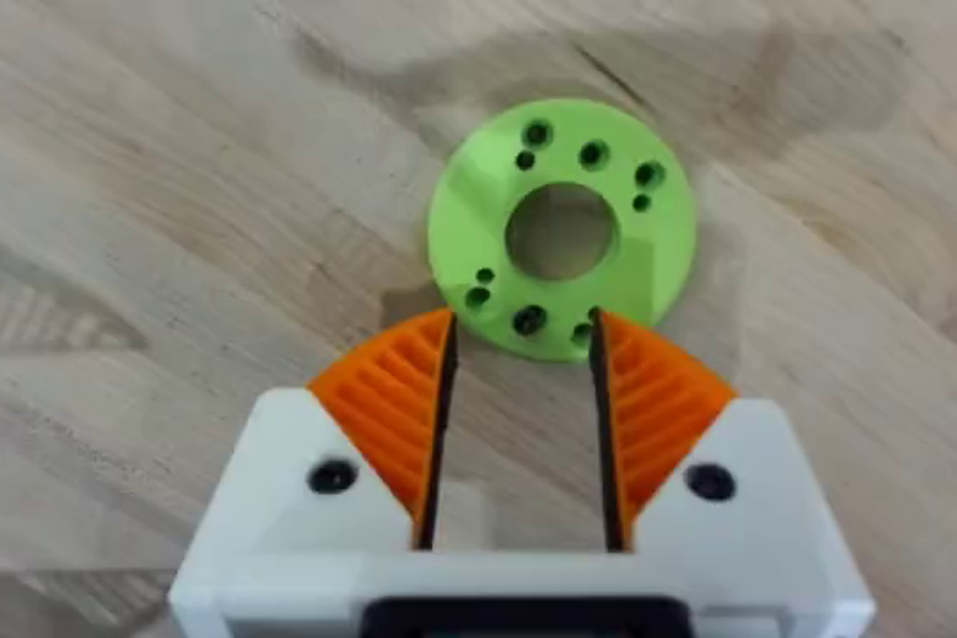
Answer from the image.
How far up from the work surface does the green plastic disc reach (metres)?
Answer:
0.022 metres
